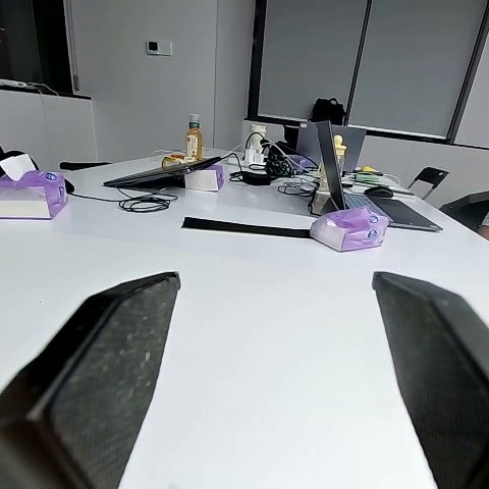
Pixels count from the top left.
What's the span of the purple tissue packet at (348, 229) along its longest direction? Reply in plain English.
Estimated 154 millimeters.
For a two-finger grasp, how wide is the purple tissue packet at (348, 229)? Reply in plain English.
My estimate is 79 millimeters.
